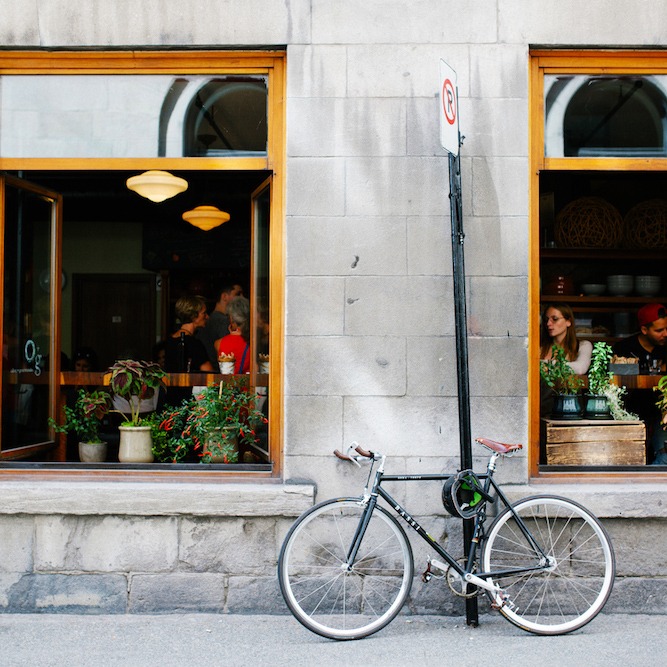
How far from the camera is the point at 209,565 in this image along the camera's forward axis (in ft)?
18.3

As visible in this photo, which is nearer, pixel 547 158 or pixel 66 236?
pixel 547 158

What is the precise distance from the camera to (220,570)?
558 centimetres

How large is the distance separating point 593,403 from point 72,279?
350 inches

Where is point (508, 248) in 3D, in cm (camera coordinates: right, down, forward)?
(113, -55, 563)

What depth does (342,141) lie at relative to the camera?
5668 millimetres

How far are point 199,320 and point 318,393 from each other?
10.8 feet

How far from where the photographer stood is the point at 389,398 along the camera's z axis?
18.4ft

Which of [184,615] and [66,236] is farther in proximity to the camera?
[66,236]

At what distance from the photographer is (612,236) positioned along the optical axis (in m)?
8.68

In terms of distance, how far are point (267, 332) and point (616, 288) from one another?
171 inches

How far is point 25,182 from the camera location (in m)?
6.22

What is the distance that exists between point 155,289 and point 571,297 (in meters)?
6.57

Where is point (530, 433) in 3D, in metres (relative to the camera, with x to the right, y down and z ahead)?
(1.29, 0.65, 5.72)

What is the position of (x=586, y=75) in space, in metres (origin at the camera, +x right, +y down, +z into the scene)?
(1.69, -1.72, 5.84)

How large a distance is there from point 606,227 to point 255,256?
3.95 metres

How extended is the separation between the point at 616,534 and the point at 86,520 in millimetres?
3375

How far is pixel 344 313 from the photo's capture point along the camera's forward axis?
563cm

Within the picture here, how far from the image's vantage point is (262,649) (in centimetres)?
490

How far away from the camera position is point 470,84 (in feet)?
18.6
